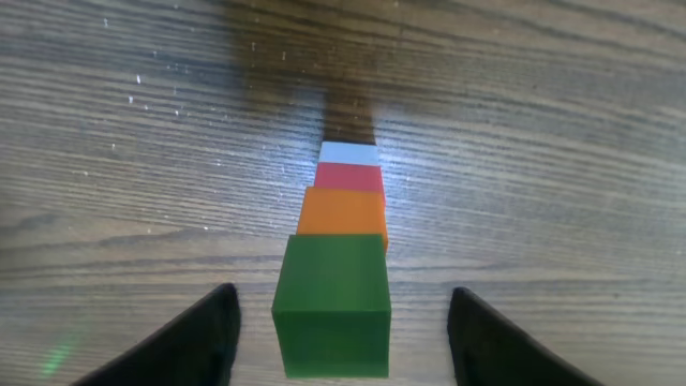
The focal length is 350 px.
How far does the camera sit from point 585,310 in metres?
0.22

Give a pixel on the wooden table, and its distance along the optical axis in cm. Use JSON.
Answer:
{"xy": [558, 139], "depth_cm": 16.2}

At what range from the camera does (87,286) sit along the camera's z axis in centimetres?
21.8

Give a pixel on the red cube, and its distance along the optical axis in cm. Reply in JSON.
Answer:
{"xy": [347, 178], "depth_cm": 12.9}

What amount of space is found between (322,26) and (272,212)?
0.310 ft

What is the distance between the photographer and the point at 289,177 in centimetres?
17.6

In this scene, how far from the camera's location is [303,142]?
0.17m

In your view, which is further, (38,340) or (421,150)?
(38,340)

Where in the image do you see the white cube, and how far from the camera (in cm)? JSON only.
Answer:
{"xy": [349, 153], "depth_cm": 15.4}

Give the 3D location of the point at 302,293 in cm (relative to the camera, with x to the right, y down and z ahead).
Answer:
(-0.9, 2.2, 7.9)

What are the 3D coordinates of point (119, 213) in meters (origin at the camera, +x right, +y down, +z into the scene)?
(-0.122, 0.010, 0.189)

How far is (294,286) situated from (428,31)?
0.12 m

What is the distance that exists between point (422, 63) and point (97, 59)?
14.0 cm

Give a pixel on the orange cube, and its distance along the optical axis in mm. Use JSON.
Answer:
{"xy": [343, 212], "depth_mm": 107}

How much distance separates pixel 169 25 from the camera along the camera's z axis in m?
0.14

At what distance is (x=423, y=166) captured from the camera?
0.17 m

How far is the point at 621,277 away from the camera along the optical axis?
20.4cm

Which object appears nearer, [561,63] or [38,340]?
[561,63]

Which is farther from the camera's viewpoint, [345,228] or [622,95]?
[622,95]

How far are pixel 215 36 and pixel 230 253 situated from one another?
4.52 inches

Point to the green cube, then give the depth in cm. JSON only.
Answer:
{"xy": [332, 303], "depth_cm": 7.6}

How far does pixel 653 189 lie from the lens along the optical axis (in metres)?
0.17
